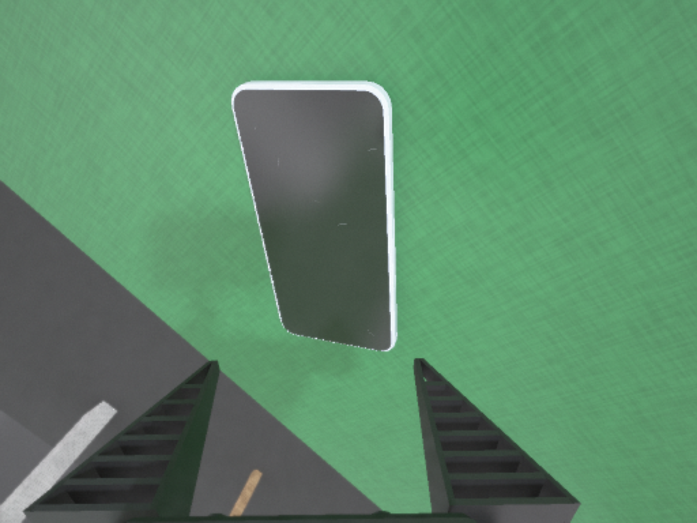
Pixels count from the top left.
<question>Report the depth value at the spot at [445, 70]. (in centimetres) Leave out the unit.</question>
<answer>18.1</answer>
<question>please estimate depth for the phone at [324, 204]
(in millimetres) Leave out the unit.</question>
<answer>228</answer>
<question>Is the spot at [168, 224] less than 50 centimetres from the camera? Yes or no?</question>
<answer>Yes</answer>
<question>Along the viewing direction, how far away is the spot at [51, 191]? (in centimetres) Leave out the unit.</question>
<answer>30.5</answer>
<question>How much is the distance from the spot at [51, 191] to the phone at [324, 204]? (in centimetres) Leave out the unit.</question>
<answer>20.6</answer>
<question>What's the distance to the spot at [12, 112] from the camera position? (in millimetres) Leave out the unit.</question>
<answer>274</answer>
